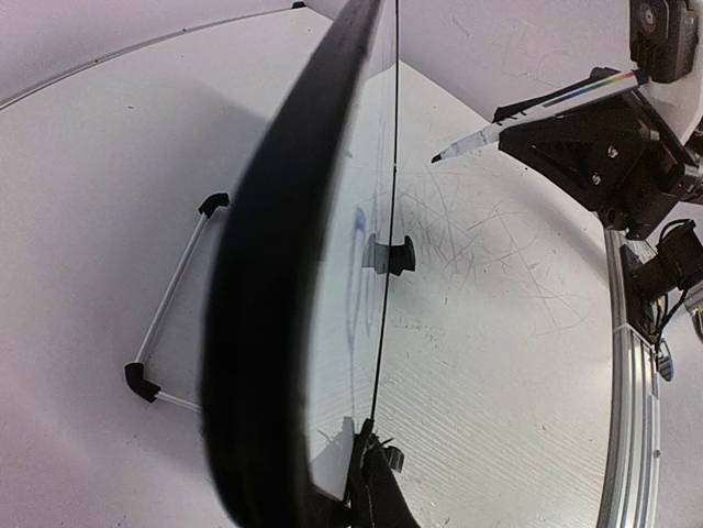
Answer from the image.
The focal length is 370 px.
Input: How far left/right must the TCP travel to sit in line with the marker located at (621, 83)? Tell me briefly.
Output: Around 0.148 m right.
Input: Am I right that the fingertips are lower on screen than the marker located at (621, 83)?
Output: Yes.
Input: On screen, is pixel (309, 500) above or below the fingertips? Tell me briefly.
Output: In the image, pixel (309, 500) is below the fingertips.
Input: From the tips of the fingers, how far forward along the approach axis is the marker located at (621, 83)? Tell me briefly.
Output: Estimated 0.110 m.
